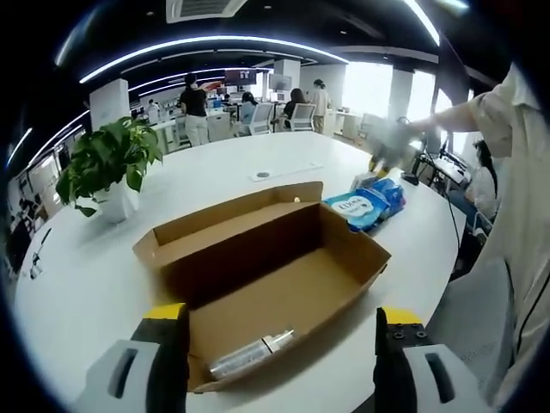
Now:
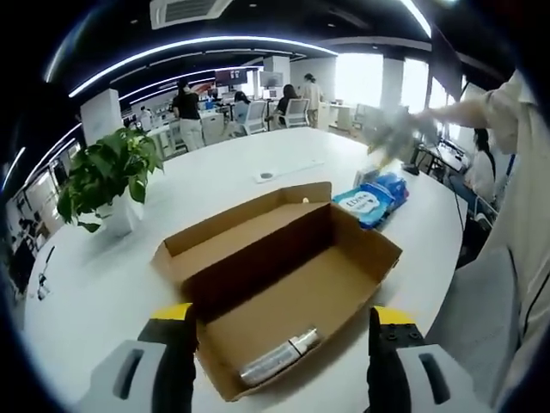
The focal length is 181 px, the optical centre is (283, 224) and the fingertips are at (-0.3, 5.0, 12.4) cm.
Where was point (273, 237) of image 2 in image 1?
[256, 233]
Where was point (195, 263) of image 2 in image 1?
[177, 253]
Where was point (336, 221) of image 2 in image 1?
[325, 222]
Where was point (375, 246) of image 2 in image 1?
[364, 250]
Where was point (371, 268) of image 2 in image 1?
[358, 271]
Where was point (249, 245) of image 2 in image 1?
[230, 238]
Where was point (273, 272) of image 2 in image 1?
[256, 269]
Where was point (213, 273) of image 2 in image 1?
[193, 264]
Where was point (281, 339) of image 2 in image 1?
[256, 335]
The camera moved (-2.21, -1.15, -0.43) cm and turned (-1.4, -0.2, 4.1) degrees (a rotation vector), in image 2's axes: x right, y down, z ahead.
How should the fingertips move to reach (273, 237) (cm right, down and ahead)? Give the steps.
Same point in image 1: (256, 233)
Lens distortion: small
With the camera's turn undone = (256, 233) rotated by (1.4, 0.2, -4.1) degrees = (257, 230)
Disparity in x = 257 − 273 = -16 px
Pixels from centre = 257 − 283 = -26 px
Depth = (focal length × move right − pixels from centre × move ahead) ÷ disparity = (181 × (-2.21) − (-26) × (-0.43)) ÷ (-16) = (-400.01 − 11.18) ÷ (-16) = -411.19 ÷ (-16) = 25.7 cm
Right of the camera = (x − centre x) × depth ÷ focal length = (273 − 283) × 25.7 ÷ 181 = -1.4 cm
Down from the camera = (y − centre y) × depth ÷ focal length = (237 − 224) × 25.7 ÷ 181 = 1.8 cm
From the fingertips = (right, down, depth) − fingertips = (-1.4, 1.8, 25.7) − (-0.3, 5.0, 12.4) = (-1.1, -3.2, 13.3) cm
Is that point where the fingertips would close? no
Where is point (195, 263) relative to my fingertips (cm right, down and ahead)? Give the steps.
Same point in image 1: (177, 253)
Lens distortion: too large to triangulate
Estimated depth ≈ 23.9 cm
Right of the camera ≈ -12.9 cm
Down from the camera ≈ 5.7 cm
From the fingertips = (right, down, depth) − fingertips = (-12.9, 5.7, 23.9) − (-0.3, 5.0, 12.4) = (-12.6, 0.7, 11.5) cm
Is that point where the fingertips would close? no
